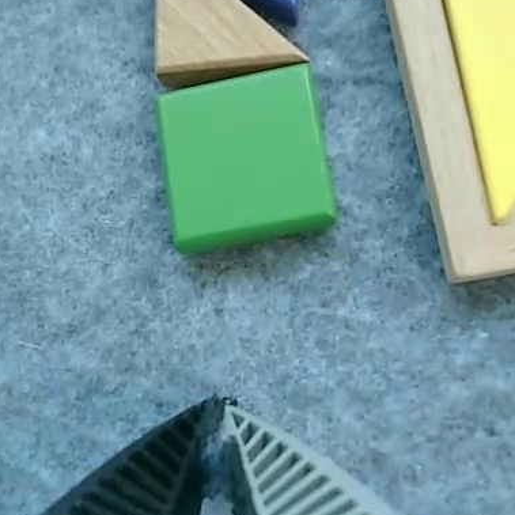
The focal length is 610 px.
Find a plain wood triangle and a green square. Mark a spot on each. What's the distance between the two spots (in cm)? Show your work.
Plain wood triangle: at (211, 38), depth: about 13.2 cm
Green square: at (247, 178), depth: about 12.8 cm
Difference across the image: about 3.2 cm
Depth difference = 13.2 - 12.8 = 0.4 cm
Distance = sqrt(difference across the image^2 + depth difference^2) = sqrt(3.2^2 + 0.4^2) = 3.2 cm
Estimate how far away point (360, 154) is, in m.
0.14
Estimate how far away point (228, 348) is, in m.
0.13
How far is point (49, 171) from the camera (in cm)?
14.4
